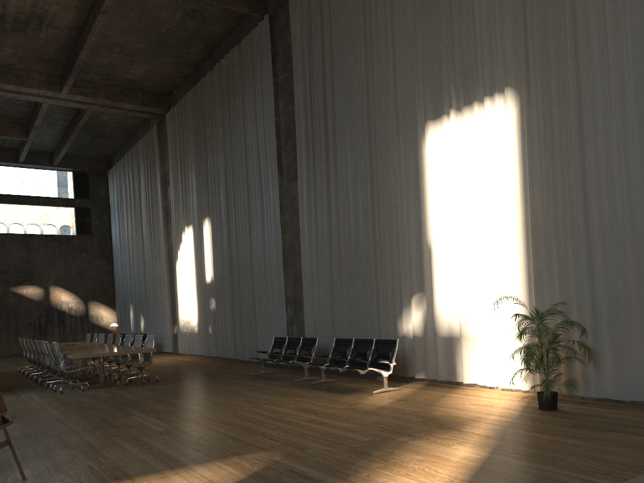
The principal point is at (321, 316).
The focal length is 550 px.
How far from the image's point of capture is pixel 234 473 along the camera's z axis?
4.81 meters

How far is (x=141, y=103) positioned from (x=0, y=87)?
429cm

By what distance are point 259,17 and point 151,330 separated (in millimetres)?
12845

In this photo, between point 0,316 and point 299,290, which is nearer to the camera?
point 299,290

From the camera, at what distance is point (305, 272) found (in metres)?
12.7

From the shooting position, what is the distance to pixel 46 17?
14416mm

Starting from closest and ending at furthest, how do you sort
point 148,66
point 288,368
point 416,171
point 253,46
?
1. point 416,171
2. point 288,368
3. point 253,46
4. point 148,66

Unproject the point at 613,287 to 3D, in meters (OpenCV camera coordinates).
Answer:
(3.62, -0.36, 6.87)

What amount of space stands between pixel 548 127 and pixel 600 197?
128 centimetres

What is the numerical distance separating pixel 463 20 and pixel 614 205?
13.0ft

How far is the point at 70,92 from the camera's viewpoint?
18.0 meters

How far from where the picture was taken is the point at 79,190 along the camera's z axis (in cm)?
2701

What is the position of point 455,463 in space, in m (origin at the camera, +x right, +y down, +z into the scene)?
(1.15, 1.27, 4.78)

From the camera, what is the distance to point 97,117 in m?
21.7

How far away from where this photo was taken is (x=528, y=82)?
25.2 feet

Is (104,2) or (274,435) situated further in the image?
(104,2)

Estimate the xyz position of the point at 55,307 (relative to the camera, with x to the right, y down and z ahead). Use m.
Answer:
(-12.68, -0.40, 26.31)

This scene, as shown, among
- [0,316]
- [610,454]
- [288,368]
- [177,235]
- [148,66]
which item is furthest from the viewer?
[0,316]

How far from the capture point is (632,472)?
4283mm

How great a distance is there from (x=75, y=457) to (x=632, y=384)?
644 centimetres

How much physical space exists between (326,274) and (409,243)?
2759 mm

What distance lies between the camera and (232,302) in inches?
628

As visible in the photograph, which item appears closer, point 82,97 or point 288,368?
point 288,368
